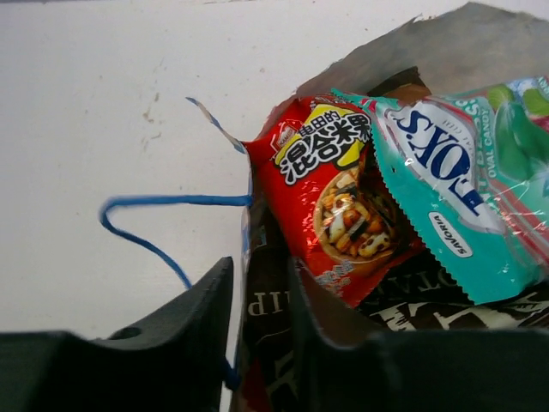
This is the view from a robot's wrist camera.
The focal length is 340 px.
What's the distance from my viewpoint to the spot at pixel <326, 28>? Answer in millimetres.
The spot at pixel <326, 28> sits about 518 millimetres away.
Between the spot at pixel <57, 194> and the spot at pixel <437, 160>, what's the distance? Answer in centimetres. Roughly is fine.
49 centimetres or so.
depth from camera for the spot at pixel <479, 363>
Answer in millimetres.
The spot at pixel <479, 363> sits about 32 millimetres away.
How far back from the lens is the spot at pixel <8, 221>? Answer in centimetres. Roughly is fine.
That's 45 centimetres.
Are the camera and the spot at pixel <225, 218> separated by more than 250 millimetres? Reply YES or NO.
YES
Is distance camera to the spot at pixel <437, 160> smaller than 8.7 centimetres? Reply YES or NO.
NO
